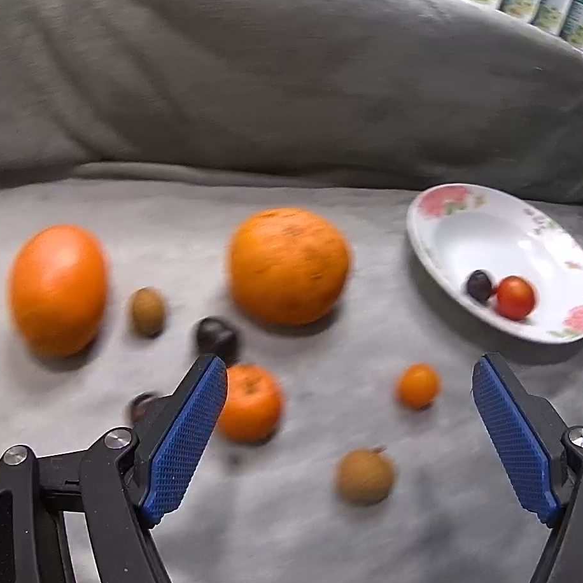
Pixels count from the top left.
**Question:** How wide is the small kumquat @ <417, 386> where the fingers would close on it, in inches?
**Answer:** 1.0 in.

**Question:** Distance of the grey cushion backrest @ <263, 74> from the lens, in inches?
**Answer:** 10.6 in.

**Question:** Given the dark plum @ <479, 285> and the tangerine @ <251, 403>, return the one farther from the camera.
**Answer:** The dark plum.

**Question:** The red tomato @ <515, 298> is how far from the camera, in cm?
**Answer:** 26.0 cm.

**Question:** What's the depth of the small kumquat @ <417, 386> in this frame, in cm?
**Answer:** 19.8 cm.

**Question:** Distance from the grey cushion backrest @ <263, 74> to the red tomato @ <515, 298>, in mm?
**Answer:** 248 mm.

